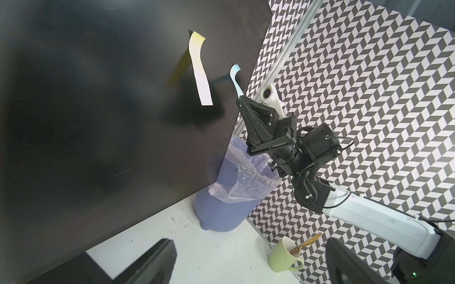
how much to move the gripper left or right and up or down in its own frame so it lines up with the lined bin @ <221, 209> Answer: 5.2 centimeters to the left, then 29.0 centimeters down
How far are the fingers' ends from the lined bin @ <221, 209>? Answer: 42.4 centimeters
